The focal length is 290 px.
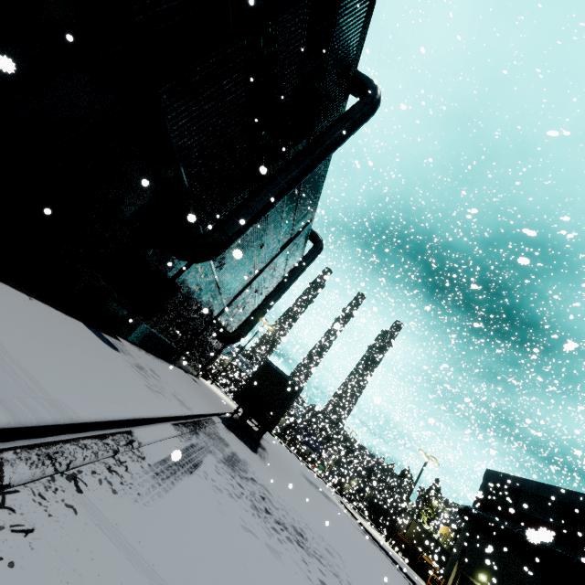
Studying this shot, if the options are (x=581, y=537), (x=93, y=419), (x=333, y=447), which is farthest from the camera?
(x=333, y=447)

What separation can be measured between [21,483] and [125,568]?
1122mm

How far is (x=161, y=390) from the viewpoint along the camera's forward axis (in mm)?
8703

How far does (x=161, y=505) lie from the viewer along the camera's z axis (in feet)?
12.5

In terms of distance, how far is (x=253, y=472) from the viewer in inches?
413

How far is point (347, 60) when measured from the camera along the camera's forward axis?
1262 centimetres

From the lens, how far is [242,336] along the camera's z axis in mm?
22625

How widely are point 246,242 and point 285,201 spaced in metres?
3.43

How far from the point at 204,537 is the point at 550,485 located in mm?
28756

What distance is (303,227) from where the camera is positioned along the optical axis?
76.8ft

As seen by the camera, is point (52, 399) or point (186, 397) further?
point (186, 397)

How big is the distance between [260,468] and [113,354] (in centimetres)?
807

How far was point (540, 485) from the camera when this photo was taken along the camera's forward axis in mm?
22062

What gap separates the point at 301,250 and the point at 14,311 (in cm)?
2434

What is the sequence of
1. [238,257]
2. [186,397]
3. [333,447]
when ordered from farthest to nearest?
1. [333,447]
2. [186,397]
3. [238,257]

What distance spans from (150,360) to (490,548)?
1555 centimetres

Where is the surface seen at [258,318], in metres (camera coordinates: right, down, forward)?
(-2.72, 2.07, 23.22)

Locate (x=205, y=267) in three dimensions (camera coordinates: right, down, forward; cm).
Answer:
(-422, -122, 1416)

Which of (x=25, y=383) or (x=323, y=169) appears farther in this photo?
(x=323, y=169)

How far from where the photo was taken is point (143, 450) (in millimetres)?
4840

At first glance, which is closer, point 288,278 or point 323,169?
point 323,169

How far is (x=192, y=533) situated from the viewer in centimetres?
379

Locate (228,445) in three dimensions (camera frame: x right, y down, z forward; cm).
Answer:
(-245, 582, 1112)
